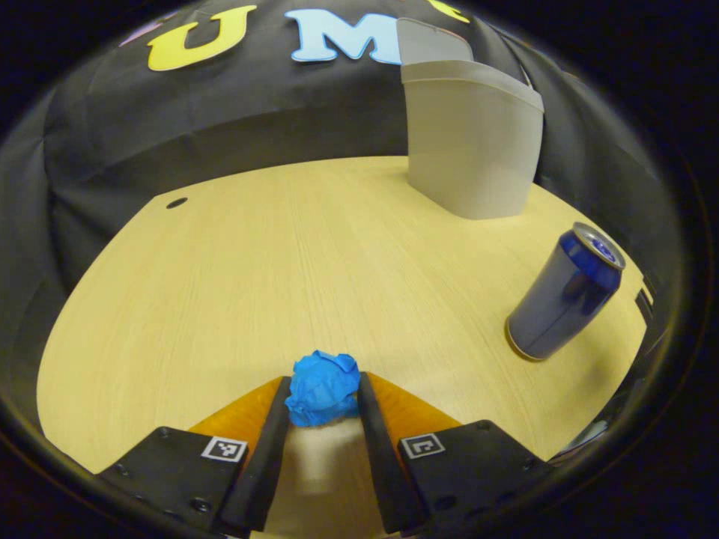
Input: camera-to-point at (502, 149) minus camera-to-crumpled paper at (323, 388)?
Output: Just about 0.146 metres.
Input: camera-to-point at (479, 204) minus camera-to-point at (219, 249)?
Output: Just about 0.054 metres.
Input: camera-to-garbage bin at (472, 141) minus camera-to-wooden desk at (262, 284)?
Output: Just about 0.037 metres.
Input: camera-to-point at (292, 227) minus camera-to-point at (304, 367)?
Output: Just about 0.191 metres.
Input: camera-to-point at (180, 135) minus camera-to-point at (410, 116)?
Output: Just about 0.089 metres.
Input: what's the real distance the crumpled paper at (323, 388) to the point at (304, 367)
Output: Roughly 0.020 metres.
Input: distance from the garbage bin at (472, 141) to the wooden desk at (262, 284)?
Output: approx 0.344 metres
